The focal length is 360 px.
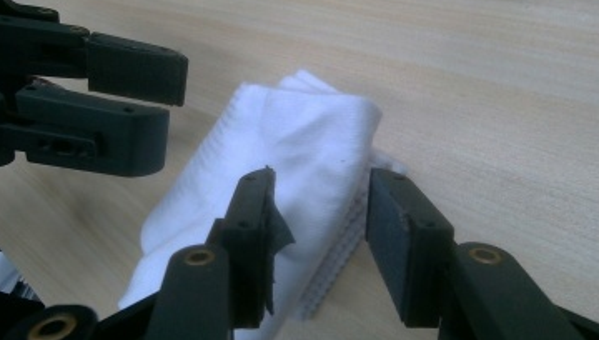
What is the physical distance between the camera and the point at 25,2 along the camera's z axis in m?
0.31

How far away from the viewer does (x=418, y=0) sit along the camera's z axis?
6.33 inches

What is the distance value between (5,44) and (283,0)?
125 mm

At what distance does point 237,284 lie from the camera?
6.9 centimetres

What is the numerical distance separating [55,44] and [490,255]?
155 millimetres

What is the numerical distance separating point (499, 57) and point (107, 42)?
15.2 cm

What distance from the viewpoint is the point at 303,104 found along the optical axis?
9.6 centimetres

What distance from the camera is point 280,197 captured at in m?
0.10

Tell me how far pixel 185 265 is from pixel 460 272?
49 millimetres

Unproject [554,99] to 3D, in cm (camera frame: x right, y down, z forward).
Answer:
(9.0, -2.5, 12.9)

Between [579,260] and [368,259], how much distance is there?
0.216ft

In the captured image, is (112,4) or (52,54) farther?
(112,4)

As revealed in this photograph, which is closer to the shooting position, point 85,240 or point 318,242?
point 318,242

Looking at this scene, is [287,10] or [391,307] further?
[287,10]

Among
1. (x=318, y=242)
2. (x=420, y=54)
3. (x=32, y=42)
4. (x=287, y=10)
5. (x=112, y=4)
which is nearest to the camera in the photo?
(x=318, y=242)

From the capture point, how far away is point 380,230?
87 mm

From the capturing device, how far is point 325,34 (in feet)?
0.57

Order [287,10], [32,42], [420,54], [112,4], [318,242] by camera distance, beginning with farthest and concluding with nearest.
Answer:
1. [112,4]
2. [287,10]
3. [420,54]
4. [32,42]
5. [318,242]

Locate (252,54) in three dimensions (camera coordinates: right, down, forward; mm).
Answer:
(-25, -61, 190)

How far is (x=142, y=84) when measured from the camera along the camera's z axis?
146mm

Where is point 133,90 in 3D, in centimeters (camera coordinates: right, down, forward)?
(-6.8, -3.3, 14.7)

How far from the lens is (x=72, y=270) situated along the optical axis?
19.8cm
